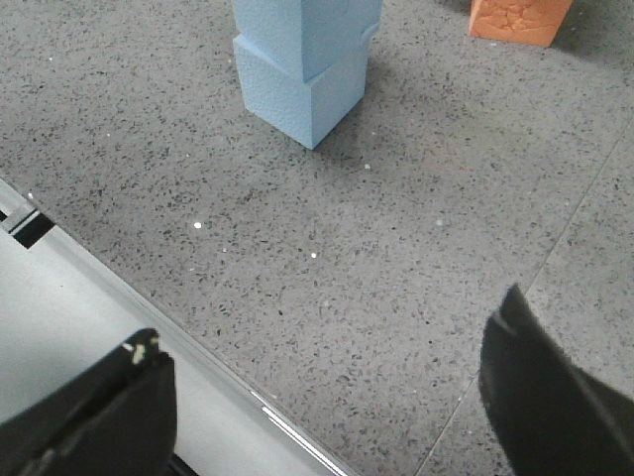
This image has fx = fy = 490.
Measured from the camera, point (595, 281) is twenty-eight centimetres away.
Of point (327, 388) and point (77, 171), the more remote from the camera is point (77, 171).
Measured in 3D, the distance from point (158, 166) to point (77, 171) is five centimetres.
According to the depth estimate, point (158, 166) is thirty-two centimetres from the camera.
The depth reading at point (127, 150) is thirty-two centimetres.
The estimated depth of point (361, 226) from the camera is thirty centimetres.
